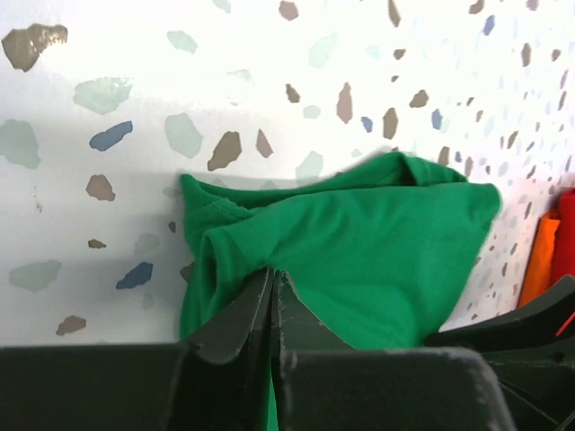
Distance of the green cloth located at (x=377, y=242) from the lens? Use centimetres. That's 19.1 centimetres.
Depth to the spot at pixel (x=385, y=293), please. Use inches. Its depth is about 8.6 inches.
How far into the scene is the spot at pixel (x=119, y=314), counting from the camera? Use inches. Roughly 5.7 inches.
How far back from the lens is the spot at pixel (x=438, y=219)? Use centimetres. 20.9 centimetres, roughly.
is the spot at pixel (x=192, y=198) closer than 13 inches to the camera yep
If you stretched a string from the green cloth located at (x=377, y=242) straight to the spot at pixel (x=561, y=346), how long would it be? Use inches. It's about 6.0 inches.
